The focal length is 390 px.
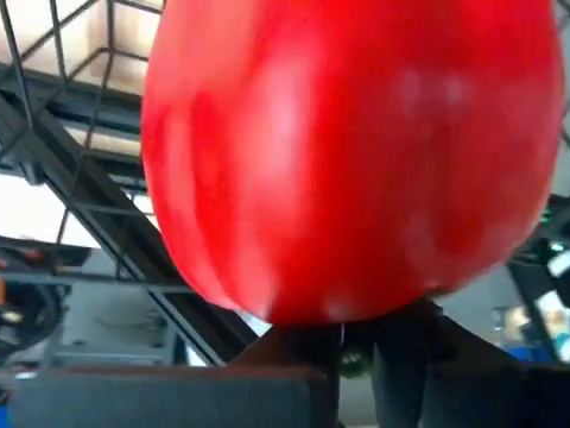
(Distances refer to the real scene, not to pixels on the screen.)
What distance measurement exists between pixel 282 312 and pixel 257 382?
0.032 meters

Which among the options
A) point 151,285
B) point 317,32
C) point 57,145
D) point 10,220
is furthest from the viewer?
point 10,220

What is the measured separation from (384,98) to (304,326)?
1.63 inches

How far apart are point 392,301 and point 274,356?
0.075 feet

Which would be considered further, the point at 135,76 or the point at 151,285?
the point at 135,76

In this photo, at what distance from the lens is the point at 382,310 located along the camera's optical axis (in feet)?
0.228

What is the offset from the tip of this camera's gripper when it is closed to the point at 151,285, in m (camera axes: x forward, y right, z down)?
(0.063, -0.076, 0.011)

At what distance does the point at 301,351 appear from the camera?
0.060m

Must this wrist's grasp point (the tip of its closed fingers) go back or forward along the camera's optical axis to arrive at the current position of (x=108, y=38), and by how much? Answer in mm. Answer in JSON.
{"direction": "forward", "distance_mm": 102}

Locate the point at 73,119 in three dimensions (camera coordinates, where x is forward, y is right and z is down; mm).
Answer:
(238, -126, -56)

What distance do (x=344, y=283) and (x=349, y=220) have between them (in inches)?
0.44

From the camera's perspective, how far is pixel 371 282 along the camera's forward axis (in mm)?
63

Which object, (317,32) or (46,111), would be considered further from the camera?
(46,111)

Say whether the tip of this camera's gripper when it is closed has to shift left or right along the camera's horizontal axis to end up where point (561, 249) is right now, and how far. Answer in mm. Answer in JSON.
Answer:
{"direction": "right", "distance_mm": 240}

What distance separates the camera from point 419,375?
5.8 centimetres

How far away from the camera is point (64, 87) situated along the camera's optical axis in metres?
0.220

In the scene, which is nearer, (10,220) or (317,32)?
(317,32)

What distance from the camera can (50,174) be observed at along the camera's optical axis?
204 millimetres

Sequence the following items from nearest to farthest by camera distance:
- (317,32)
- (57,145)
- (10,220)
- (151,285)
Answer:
(317,32)
(151,285)
(57,145)
(10,220)

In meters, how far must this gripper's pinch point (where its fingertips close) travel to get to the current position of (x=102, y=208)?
0.125

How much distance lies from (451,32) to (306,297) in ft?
0.148

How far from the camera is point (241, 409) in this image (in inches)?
1.43

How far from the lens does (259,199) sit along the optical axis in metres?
0.059

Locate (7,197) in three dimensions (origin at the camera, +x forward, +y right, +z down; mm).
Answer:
(317, -218, -12)

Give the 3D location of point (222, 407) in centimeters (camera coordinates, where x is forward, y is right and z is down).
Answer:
(3.6, -0.6, 1.8)

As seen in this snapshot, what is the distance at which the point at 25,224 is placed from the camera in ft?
1.146

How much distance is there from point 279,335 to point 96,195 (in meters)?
0.163
